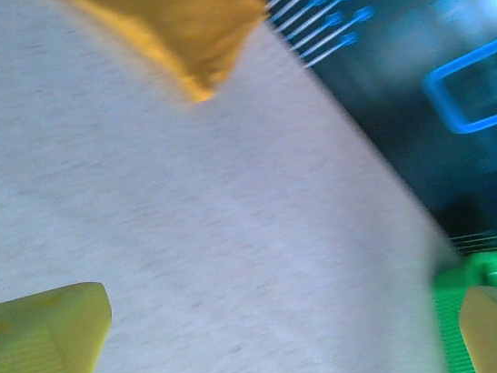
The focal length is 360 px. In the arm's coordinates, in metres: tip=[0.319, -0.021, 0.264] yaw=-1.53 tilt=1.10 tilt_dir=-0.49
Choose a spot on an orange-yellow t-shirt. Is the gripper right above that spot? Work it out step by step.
Orange-yellow t-shirt: at (161, 20)
Spot straight below the gripper: (48, 313)
Error right in the picture: about 0.031 m
Error up in the picture: about 0.288 m
Picture right, in the arm's axes = (cos(yaw), sin(yaw)) = (cos(-1.53), sin(-1.53)) = (0.041, -0.999)
Picture up, in the arm's axes = (-sin(yaw), cos(yaw)) = (0.999, 0.041)
Move = error right * picture right + error up * picture up = 0.031 * (0.041, -0.999) + 0.288 * (0.999, 0.041) = (0.289, -0.019) m
New position = tip + move = (0.319, -0.021) + (0.289, -0.019) = (0.608, -0.040) m
Distance to move = sqrt(0.289^2 + (-0.019)^2) = 0.290 m
Lined up (within 0.02 m)? 0.290 >= 0.02, so no
